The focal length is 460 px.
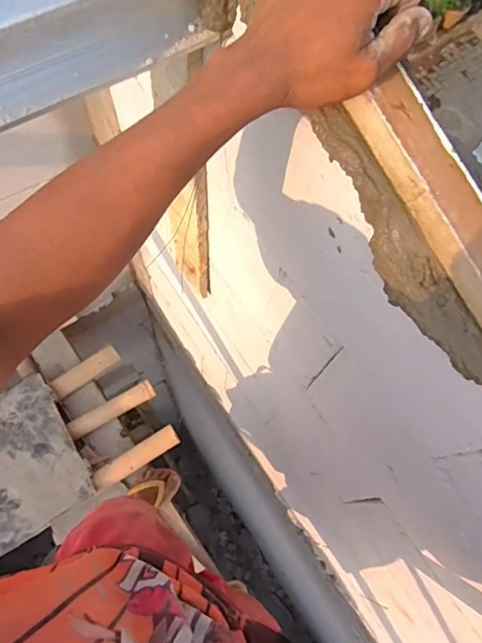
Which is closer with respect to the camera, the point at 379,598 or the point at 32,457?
the point at 379,598

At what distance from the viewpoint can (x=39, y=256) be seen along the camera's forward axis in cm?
26.6

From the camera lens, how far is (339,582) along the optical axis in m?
1.304

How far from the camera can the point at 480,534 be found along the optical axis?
44.4 cm

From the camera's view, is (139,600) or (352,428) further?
(352,428)

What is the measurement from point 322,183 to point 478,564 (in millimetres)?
430

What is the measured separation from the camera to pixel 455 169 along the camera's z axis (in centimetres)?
29.6

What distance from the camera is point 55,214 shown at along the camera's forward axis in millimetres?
267

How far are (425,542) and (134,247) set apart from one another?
20.82 inches

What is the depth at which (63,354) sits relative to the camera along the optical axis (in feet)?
4.710

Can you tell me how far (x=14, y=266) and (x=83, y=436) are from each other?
1.176 meters

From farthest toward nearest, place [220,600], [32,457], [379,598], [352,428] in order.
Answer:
[32,457] > [379,598] > [352,428] > [220,600]

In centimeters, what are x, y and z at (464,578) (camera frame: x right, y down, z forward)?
(25.4, 29.1, 51.9)

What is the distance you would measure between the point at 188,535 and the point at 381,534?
2.371ft

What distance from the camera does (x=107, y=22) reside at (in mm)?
355

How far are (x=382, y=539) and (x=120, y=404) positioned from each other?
86.6 centimetres

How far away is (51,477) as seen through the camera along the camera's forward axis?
1258mm

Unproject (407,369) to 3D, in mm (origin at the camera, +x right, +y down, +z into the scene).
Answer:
(145, 42, 400)

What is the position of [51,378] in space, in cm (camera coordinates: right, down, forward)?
(-59.1, 17.7, 143.0)

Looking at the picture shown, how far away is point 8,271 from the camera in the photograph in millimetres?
263

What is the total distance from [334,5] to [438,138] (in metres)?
0.102

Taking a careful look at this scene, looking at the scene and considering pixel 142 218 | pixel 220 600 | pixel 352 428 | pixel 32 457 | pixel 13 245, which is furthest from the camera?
pixel 32 457

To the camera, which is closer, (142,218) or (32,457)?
(142,218)
